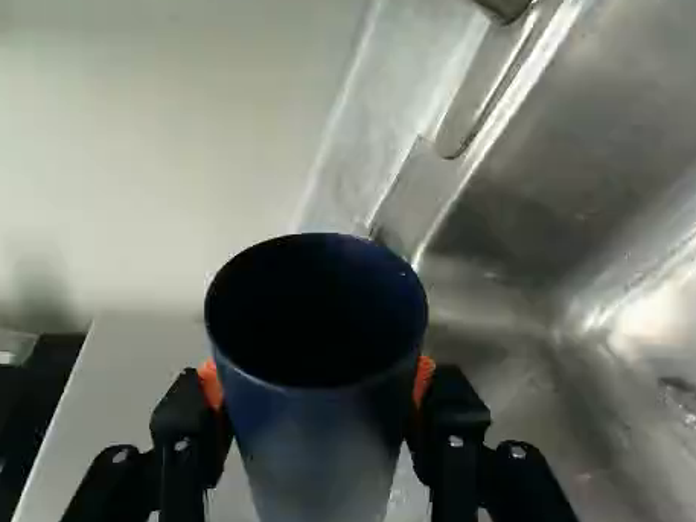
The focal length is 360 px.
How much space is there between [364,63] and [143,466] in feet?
1.256

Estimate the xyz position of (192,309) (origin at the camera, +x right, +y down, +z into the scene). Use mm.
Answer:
(-266, 84, 594)

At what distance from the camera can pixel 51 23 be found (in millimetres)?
325

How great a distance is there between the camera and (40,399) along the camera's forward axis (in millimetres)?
386

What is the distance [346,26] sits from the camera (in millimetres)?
375

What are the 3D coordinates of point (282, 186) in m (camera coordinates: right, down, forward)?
(-0.086, -0.095, 0.472)

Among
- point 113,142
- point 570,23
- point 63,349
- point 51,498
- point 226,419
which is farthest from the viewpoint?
point 63,349

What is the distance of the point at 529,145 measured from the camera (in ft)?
1.019

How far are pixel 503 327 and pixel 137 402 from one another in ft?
1.366

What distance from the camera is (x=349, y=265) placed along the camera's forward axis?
0.156 m

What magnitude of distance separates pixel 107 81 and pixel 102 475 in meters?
0.401

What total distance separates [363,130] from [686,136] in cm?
27.5

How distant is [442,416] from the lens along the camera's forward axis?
0.404 feet

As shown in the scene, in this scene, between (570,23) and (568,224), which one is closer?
(570,23)

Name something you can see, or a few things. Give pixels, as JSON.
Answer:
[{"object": "cup", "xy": [320, 455]}]

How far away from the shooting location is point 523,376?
0.351 m

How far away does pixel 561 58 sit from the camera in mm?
274

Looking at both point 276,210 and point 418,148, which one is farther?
point 276,210
